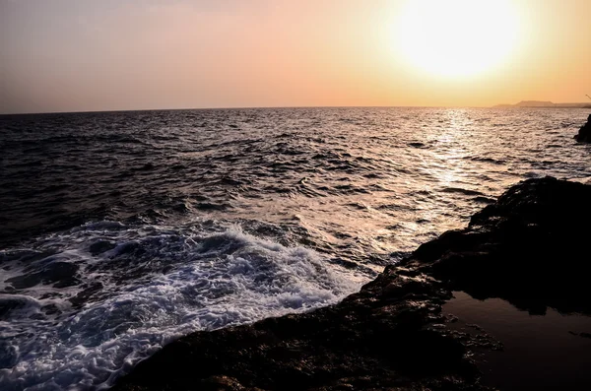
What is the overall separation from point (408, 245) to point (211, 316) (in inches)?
241

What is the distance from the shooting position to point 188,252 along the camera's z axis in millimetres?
8242

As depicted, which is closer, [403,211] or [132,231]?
[132,231]

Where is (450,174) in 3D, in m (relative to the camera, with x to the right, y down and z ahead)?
(8.79, -1.17, 18.48)

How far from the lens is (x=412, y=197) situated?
14047 millimetres

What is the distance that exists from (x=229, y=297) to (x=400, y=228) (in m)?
6.58

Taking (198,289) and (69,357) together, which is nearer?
(69,357)

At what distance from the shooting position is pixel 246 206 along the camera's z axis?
12.3 m

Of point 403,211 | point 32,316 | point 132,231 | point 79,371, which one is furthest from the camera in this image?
point 403,211

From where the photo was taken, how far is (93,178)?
17203mm

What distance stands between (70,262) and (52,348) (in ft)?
12.1

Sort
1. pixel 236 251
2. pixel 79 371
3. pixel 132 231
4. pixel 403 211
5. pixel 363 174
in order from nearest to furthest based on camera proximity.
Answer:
pixel 79 371
pixel 236 251
pixel 132 231
pixel 403 211
pixel 363 174

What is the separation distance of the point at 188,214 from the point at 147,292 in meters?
5.33

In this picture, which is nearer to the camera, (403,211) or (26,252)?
(26,252)

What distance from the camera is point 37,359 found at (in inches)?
181

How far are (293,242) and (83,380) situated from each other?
567 centimetres

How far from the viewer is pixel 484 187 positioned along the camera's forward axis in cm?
1530

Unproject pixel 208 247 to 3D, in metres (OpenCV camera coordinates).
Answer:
(-2.27, 1.36, 8.48)

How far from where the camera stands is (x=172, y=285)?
21.5ft

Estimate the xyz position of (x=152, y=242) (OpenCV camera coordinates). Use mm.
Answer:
(-3890, 1283, 8859)

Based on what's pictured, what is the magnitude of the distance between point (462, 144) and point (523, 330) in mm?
31758

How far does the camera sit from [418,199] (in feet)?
45.1

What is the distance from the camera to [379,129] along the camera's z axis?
46812 mm
